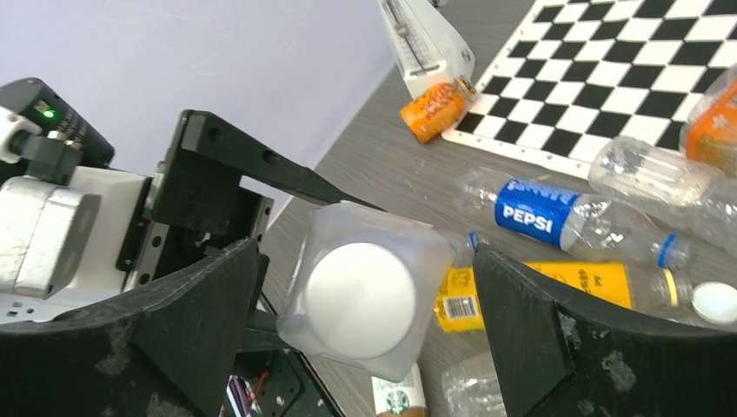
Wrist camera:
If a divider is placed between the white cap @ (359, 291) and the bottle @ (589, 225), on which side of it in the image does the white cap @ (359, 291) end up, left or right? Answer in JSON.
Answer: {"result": "left"}
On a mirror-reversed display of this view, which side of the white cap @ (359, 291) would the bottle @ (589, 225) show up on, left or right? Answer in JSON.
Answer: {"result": "left"}
